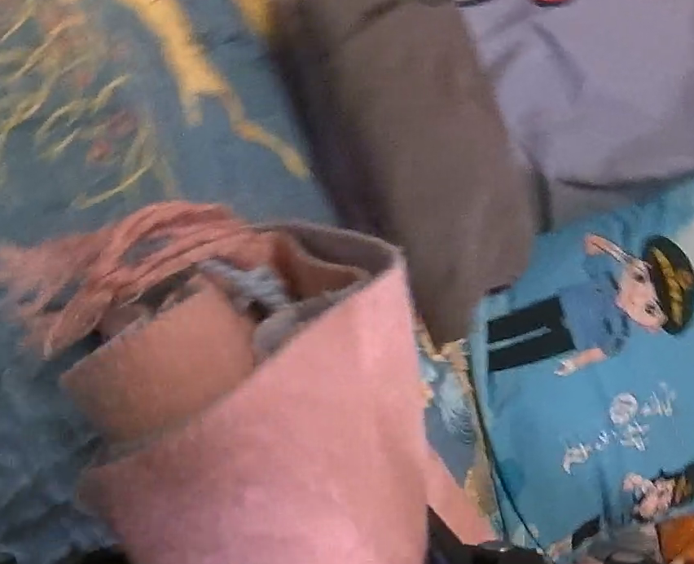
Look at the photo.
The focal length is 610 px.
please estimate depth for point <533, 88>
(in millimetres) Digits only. 577
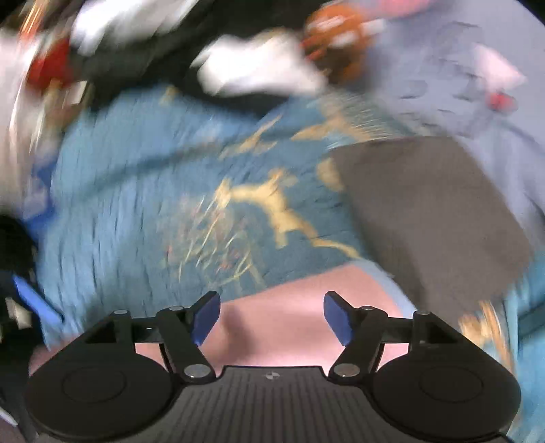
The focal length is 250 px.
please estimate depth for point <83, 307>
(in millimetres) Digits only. 215
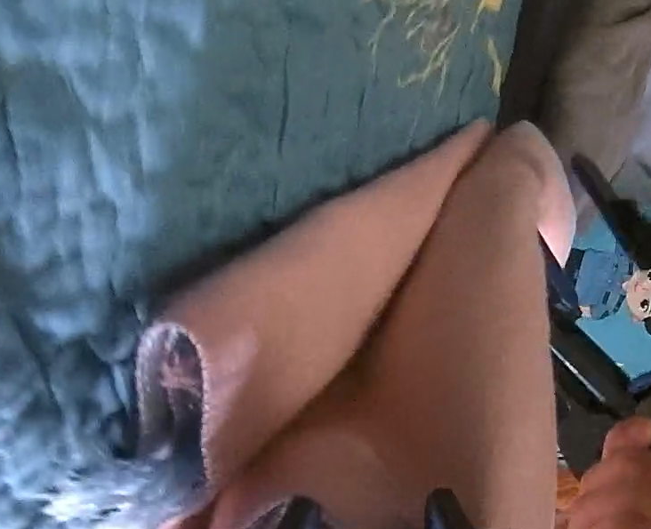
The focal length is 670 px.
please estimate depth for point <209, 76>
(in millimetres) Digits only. 177
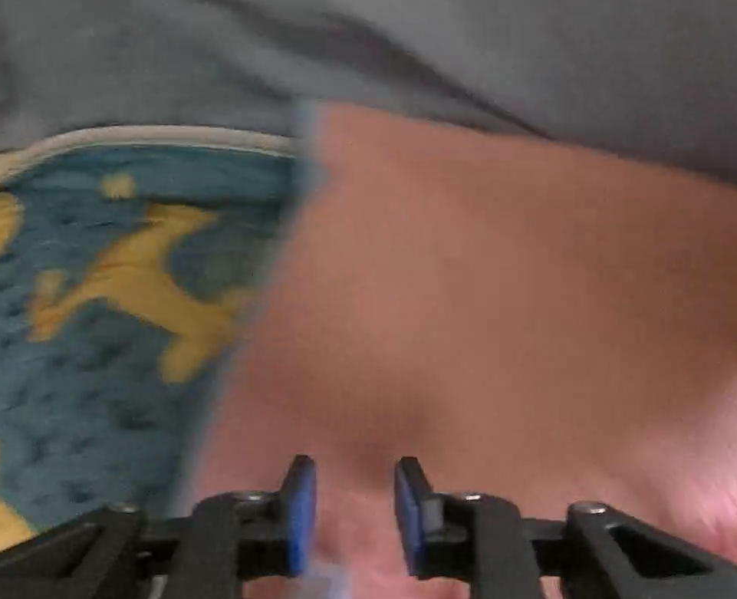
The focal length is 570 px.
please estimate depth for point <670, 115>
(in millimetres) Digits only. 182
